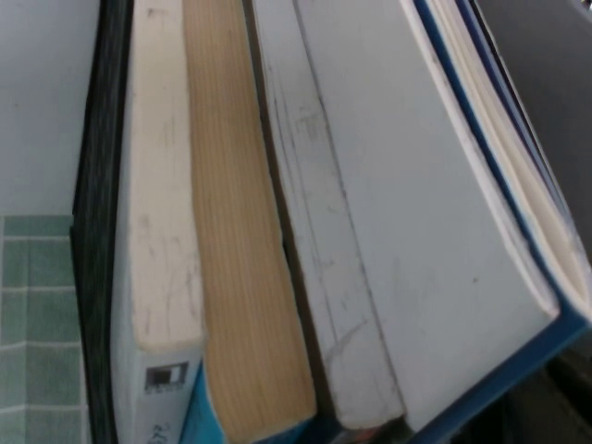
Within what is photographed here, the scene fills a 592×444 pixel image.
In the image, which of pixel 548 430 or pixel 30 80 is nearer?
pixel 548 430

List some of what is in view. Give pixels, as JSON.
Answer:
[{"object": "upright blue-spined books", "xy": [370, 232]}]

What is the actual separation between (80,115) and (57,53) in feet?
0.163

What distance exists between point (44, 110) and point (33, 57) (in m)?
0.042

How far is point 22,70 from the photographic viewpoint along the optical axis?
0.308 meters

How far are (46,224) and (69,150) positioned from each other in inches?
3.43

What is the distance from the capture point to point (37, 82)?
31.7cm

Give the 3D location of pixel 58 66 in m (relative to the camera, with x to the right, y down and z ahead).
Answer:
(-0.131, -0.089, 0.311)

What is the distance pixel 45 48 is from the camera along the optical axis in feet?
0.981

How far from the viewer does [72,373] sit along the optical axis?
36.8 cm

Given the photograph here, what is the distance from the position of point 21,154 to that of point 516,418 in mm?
361

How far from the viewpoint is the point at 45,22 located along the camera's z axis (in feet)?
0.936

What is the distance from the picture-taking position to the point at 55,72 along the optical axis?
31.4 centimetres

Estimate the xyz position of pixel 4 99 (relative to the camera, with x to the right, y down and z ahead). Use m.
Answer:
(-0.166, -0.073, 0.322)

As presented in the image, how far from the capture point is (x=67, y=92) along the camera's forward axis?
1.080ft

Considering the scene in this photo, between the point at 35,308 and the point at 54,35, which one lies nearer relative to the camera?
the point at 54,35

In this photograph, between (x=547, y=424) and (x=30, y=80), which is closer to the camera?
(x=547, y=424)

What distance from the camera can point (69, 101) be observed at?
33.5cm
